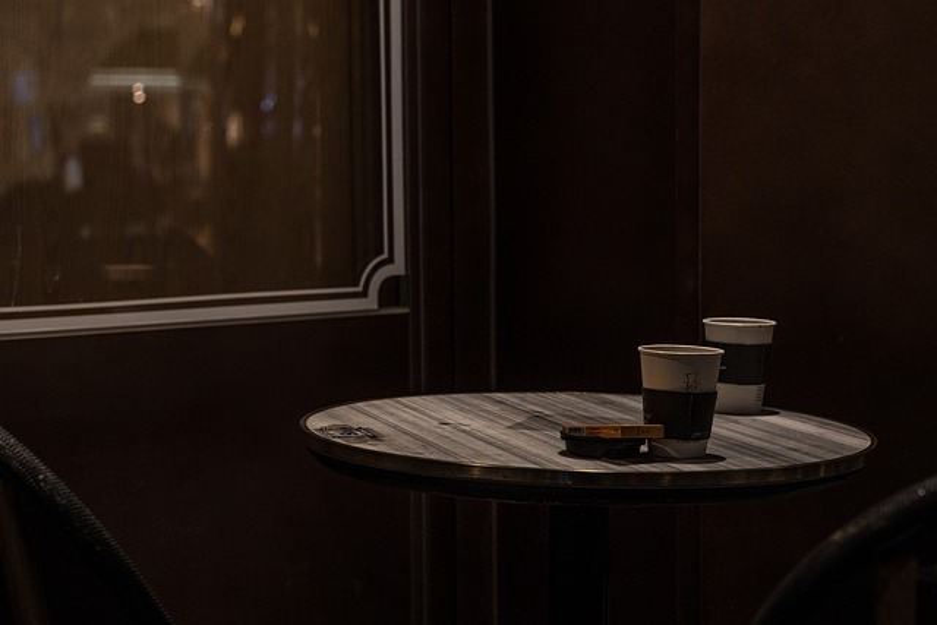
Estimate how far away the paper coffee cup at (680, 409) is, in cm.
239.3
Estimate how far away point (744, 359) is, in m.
2.65
